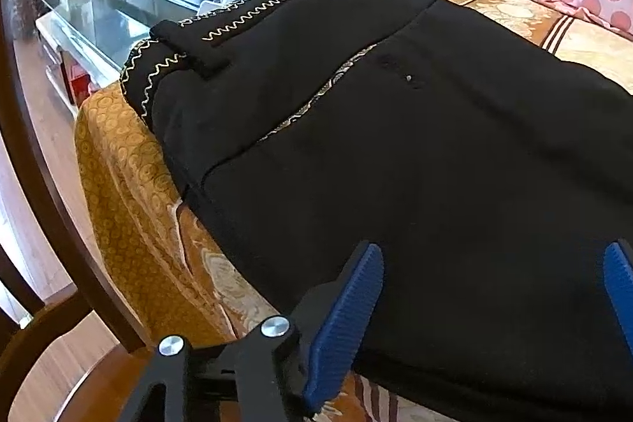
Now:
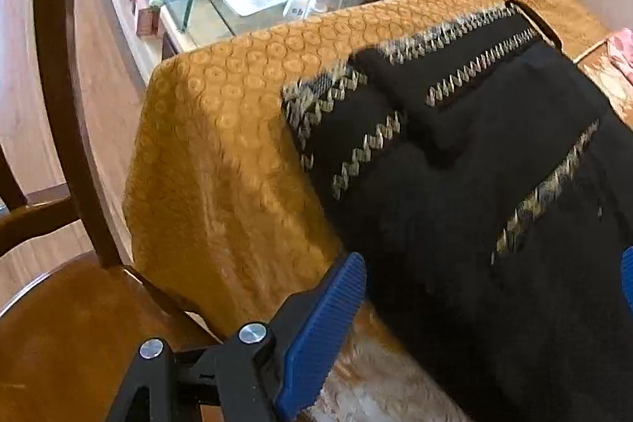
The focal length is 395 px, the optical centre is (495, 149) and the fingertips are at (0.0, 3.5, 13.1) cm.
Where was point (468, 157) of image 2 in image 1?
[236, 65]
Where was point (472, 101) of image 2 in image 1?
[252, 30]
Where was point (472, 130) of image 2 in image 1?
[240, 46]
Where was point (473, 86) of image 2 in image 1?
[257, 20]
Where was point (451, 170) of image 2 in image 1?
[219, 77]
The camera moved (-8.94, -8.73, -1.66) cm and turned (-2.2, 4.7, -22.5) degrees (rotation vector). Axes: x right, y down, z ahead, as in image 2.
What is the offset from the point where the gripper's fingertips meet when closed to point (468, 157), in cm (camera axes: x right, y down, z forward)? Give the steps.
In image 1: (236, 65)
Lens distortion: too large to triangulate
Depth ≈ 14.8 cm
Right of the camera = (x − centre x) × depth / focal length = (468 − 495) × 14.8 / 395 = -1.0 cm
Down from the camera = (y − centre y) × depth / focal length = (157 − 149) × 14.8 / 395 = 0.3 cm
From the fingertips = (right, down, depth) − fingertips = (-1.0, 0.3, 14.8) − (0.0, 3.5, 13.1) = (-1.0, -3.2, 1.7) cm
Between the fingers? no
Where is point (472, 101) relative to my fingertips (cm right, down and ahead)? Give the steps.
In image 1: (252, 30)
Lens distortion: too large to triangulate
Depth ≈ 16.4 cm
Right of the camera = (x − centre x) × depth / focal length = (472 − 495) × 16.4 / 395 = -1.0 cm
Down from the camera = (y − centre y) × depth / focal length = (101 − 149) × 16.4 / 395 = -2.0 cm
From the fingertips = (right, down, depth) − fingertips = (-1.0, -2.0, 16.4) − (0.0, 3.5, 13.1) = (-1.0, -5.5, 3.3) cm
Between the fingers? no
